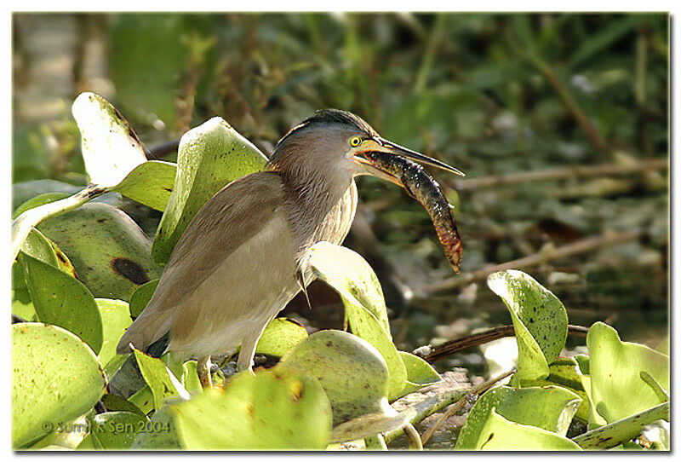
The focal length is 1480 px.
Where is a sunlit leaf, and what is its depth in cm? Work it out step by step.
Position in the image: (256, 414)
Edge pixels: (173, 423), (328, 407)
Apparent span = sqrt((328 - 173)^2 + (423 - 407)^2) = 156 px
Physical span ≈ 7.5 cm
Depth = focal length * physical span / apparent span = 1480 * 7.5 / 156 = 71.2 cm
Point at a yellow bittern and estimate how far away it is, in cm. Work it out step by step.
Position in the image: (260, 242)
Edge pixels: (128, 352), (368, 124)
Apparent span = sqrt((368 - 128)^2 + (352 - 124)^2) = 331 px
Physical span ≈ 18.9 cm
Depth = focal length * physical span / apparent span = 1480 * 18.9 / 331 = 84.5 cm
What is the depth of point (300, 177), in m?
0.864
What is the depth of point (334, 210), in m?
0.864
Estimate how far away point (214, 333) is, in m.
0.840
